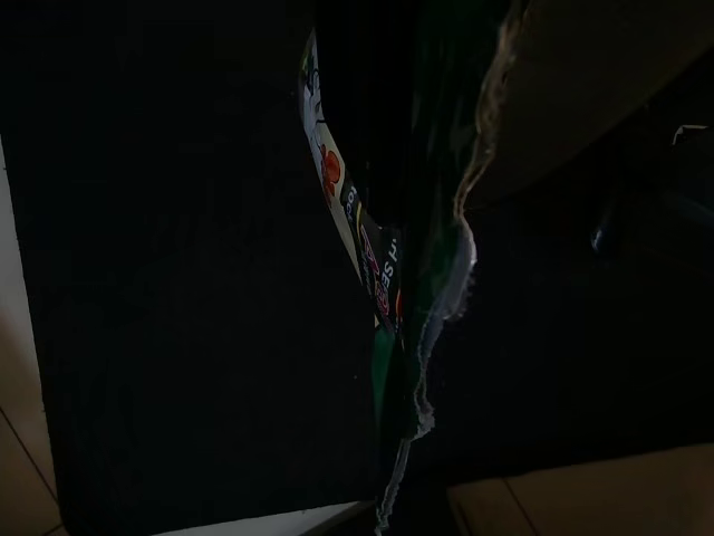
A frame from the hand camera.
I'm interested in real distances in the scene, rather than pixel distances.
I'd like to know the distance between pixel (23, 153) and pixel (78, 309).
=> 0.252 metres.
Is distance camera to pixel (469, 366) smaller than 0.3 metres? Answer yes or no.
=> No.
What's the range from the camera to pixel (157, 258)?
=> 0.660 metres.
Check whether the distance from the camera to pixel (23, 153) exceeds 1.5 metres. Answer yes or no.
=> No.
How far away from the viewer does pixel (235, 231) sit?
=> 0.653 metres.
